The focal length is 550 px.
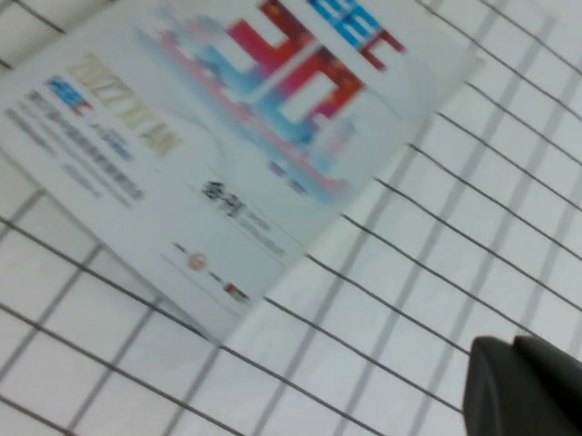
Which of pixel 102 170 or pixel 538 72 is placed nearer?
pixel 102 170

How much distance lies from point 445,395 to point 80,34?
0.330m

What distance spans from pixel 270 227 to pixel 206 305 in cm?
6.4

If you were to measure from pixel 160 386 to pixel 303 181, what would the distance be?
0.510ft

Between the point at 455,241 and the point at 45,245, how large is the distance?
0.272m

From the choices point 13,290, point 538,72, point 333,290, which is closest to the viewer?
point 13,290

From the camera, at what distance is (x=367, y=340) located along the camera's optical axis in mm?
361

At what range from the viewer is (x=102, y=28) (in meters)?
0.352

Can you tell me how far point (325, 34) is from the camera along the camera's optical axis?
40.4 cm

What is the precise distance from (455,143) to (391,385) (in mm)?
187

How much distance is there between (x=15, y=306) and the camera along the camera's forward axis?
307mm

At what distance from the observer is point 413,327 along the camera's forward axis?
37.3 cm

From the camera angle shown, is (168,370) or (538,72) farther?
(538,72)

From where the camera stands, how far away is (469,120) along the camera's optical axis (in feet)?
1.410

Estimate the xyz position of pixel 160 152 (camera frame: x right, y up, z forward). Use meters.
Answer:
(-0.077, 0.047, 0.332)

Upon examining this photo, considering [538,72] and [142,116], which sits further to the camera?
[538,72]

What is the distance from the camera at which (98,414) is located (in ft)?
0.997

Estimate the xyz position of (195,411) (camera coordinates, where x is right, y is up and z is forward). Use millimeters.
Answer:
(-54, -105, 319)

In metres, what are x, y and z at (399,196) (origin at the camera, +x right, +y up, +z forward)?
(0.079, 0.024, 0.395)

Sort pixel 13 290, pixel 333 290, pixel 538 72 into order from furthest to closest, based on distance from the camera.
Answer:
1. pixel 538 72
2. pixel 333 290
3. pixel 13 290

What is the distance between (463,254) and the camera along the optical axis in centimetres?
39.9

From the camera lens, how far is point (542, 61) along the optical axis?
465 mm

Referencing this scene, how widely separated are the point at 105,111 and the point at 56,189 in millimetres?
55
